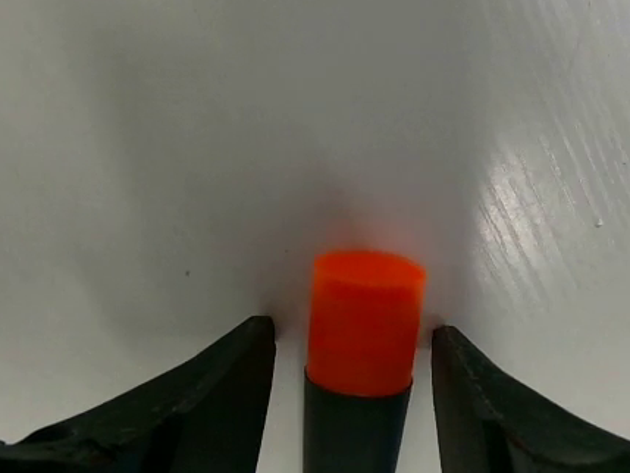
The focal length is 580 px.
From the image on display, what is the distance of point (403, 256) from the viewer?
5.49 inches

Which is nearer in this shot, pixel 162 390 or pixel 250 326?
pixel 162 390

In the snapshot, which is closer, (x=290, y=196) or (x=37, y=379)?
(x=290, y=196)

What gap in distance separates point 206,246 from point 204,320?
0.022 m

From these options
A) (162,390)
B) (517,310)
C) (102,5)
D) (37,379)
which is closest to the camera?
(162,390)

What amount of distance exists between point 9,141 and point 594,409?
0.164 m

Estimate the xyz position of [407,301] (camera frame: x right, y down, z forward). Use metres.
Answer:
(0.021, 0.015, 0.129)

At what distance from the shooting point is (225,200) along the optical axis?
138 mm

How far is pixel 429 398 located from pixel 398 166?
0.068 m

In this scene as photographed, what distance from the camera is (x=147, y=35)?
0.408 feet

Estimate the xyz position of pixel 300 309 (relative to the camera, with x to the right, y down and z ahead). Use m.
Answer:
(-0.004, 0.019, 0.149)

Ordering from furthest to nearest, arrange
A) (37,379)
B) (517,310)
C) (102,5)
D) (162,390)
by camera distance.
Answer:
(37,379) > (517,310) > (102,5) > (162,390)

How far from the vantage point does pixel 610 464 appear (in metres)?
0.039

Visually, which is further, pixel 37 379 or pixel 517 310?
pixel 37 379

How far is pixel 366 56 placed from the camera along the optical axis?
12.2 centimetres

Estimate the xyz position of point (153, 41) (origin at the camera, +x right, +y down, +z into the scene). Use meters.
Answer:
(-0.033, -0.040, 0.125)

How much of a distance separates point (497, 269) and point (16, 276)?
12.1 centimetres

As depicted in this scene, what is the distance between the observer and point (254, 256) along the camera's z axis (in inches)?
5.65

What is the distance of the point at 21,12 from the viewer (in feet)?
0.411

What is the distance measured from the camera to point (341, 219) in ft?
0.450

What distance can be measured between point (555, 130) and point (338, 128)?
4.8cm

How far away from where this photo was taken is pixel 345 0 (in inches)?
4.63

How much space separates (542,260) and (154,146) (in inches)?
3.73
